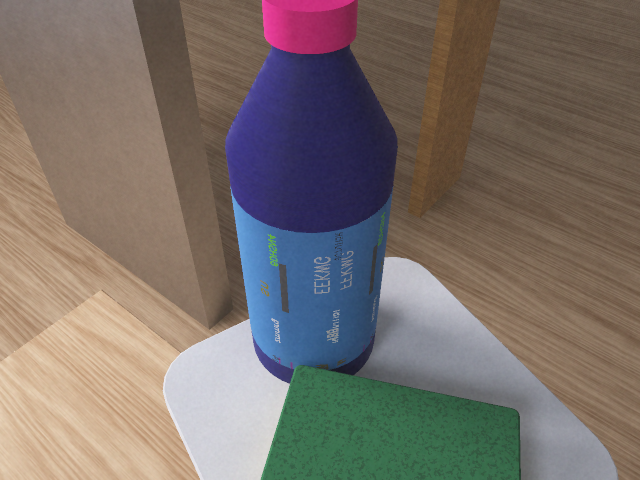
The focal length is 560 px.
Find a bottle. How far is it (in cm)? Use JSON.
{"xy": [311, 192], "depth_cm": 18.8}
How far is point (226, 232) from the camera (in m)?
1.856
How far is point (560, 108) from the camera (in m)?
2.398
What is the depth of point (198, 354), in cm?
29.0
